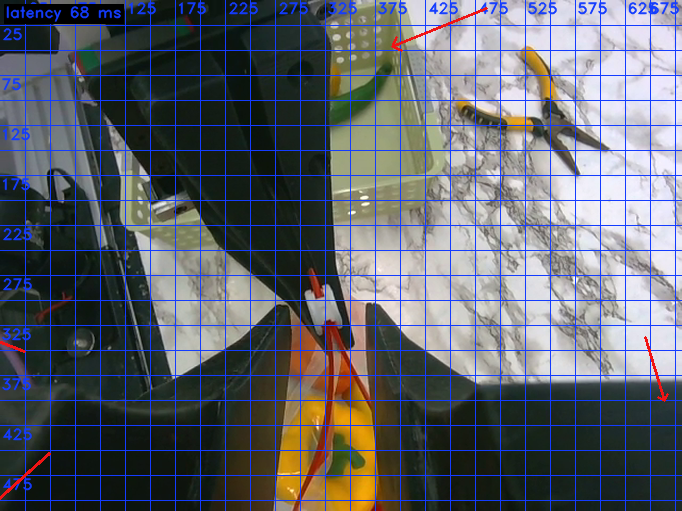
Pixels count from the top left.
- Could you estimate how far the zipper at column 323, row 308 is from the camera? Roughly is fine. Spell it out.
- Fifteen centimetres
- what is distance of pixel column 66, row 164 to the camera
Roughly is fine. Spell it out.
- Fifty-one centimetres
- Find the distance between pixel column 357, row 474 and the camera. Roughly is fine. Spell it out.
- Twenty-two centimetres
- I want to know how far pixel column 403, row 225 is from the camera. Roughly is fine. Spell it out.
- Forty-three centimetres
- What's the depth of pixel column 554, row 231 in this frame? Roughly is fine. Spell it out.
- Forty-one centimetres
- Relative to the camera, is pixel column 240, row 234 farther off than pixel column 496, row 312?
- No
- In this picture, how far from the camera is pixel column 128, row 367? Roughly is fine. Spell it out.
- Forty-two centimetres
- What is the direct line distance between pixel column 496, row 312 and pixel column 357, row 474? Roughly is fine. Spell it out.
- Twenty-three centimetres
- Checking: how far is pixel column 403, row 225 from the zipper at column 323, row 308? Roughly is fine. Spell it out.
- Thirty centimetres
